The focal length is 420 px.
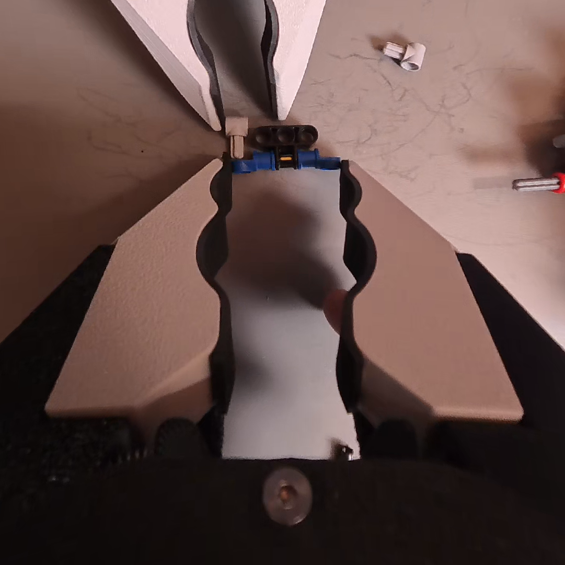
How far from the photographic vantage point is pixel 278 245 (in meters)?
0.16

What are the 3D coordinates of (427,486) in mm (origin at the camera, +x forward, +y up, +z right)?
(56, -23, 18)

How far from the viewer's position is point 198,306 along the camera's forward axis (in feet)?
0.27

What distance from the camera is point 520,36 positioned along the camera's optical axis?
149 millimetres

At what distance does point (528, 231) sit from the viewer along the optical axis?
160mm

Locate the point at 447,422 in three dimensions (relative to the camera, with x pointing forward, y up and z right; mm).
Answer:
(67, -19, 25)

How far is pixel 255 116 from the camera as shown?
0.485 feet

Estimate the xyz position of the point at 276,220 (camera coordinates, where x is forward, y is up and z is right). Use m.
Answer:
(0.154, 0.025, -0.002)

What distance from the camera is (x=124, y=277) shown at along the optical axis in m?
0.09

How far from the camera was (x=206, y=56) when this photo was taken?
4.62 inches

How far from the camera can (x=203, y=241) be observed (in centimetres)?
9.6

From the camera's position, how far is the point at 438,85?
150mm
